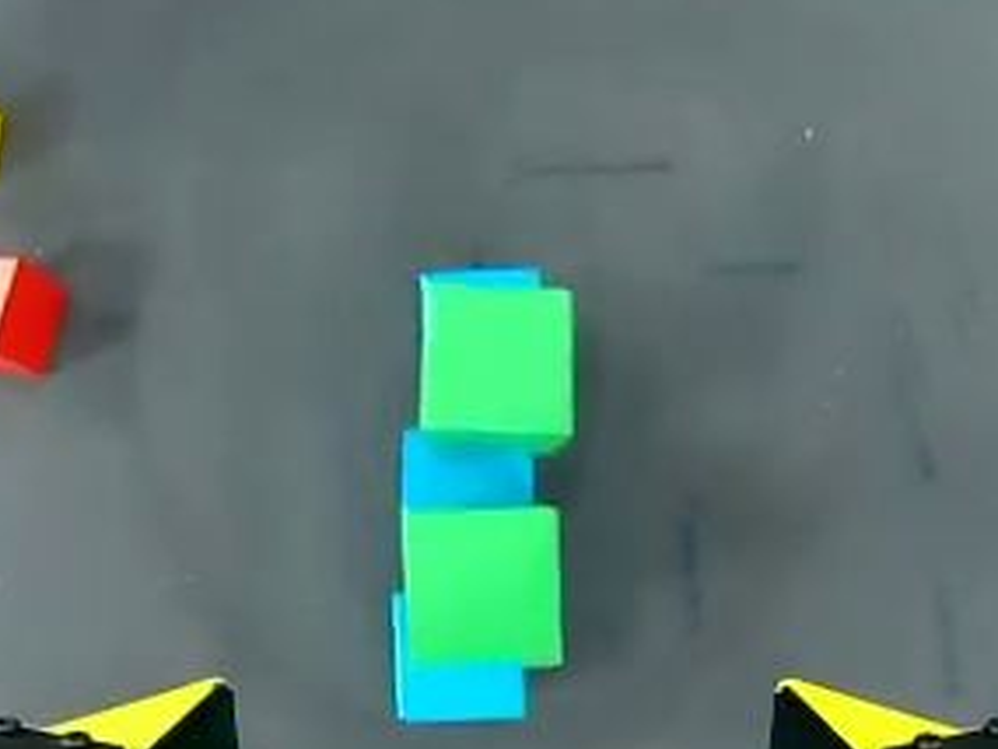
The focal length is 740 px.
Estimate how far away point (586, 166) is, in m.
0.218
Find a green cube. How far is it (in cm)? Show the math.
Pixel: (481, 565)
Edges: (483, 509), (483, 663)
Apparent size = 663 - 509 = 154 px
True size ≈ 2.9 cm
Distance = focal length · true size / apparent size = 740 · 2.9 / 154 = 13.9 cm
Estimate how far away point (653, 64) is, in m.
0.227
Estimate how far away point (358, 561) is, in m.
0.193
